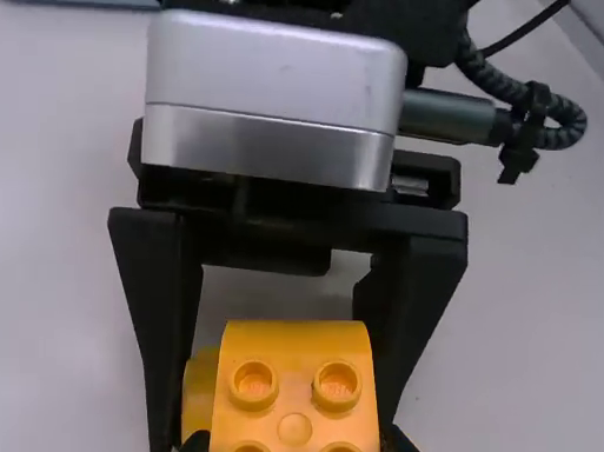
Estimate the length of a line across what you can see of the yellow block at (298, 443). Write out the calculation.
True size: about 3.1 cm
Opposite edges: (210, 443), (379, 443)
Size in pixels = 379 - 210 = 169 px
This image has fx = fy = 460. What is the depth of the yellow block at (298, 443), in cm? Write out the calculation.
Distance = focal length * true size / size in pixels = 460 * 3.1 / 169 = 8.4 cm
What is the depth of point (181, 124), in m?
0.077
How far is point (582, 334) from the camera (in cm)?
20.8
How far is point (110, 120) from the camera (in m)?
0.275
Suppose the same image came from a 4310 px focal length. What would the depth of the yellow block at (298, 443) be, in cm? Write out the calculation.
Distance = focal length * true size / size in pixels = 4310 * 3.1 / 169 = 79.1 cm
